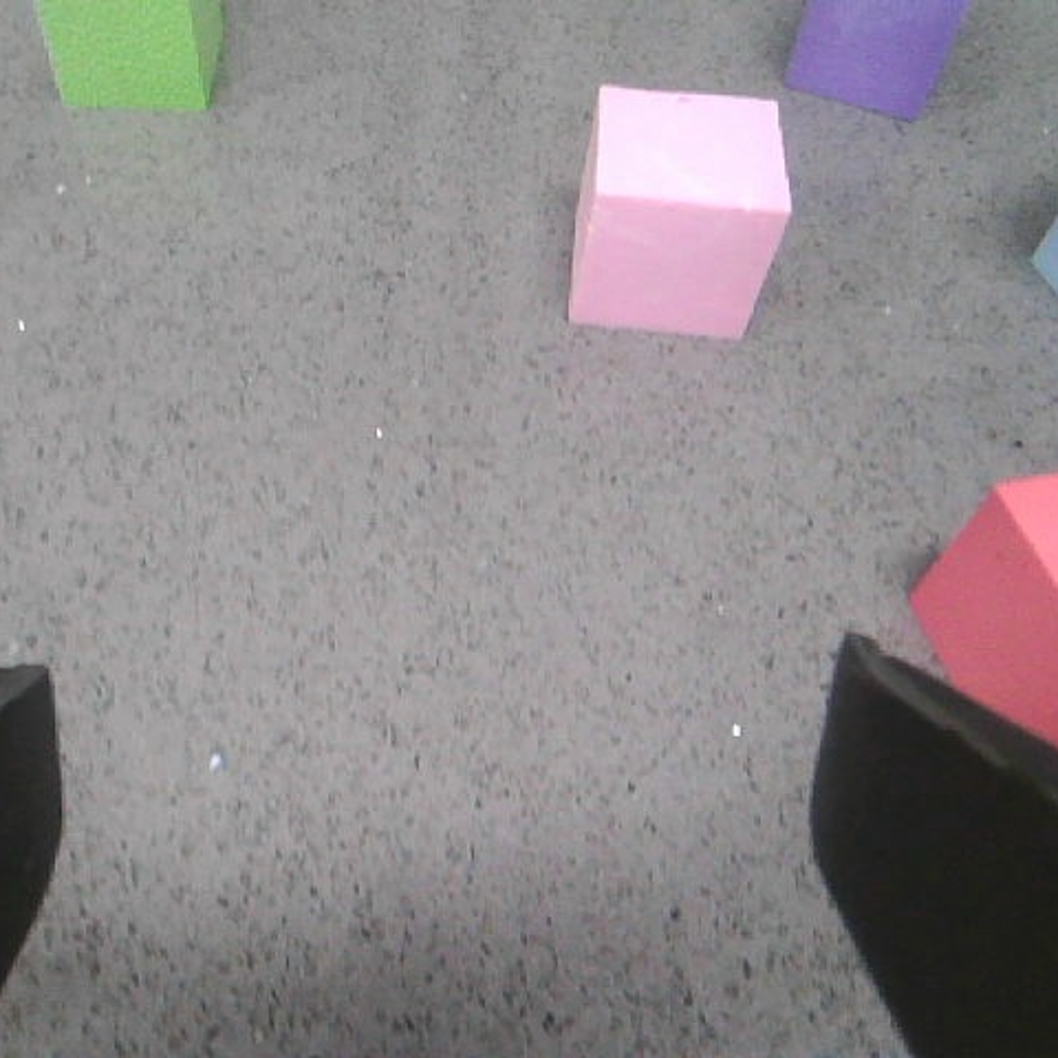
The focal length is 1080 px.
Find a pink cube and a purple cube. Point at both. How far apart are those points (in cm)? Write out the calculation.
Pink cube: at (684, 197), depth ≈ 34.5 cm
Purple cube: at (865, 54), depth ≈ 45.7 cm
Gap across the image ≈ 13.5 cm
Depth gap = 45.7 − 34.5 = 11.2 cm
Distance = √(gap across the image² + depth gap²) = √(13.5² + 11.2²) = 17.5 cm
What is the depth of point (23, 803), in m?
0.090
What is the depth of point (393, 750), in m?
0.293
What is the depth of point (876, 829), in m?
0.090
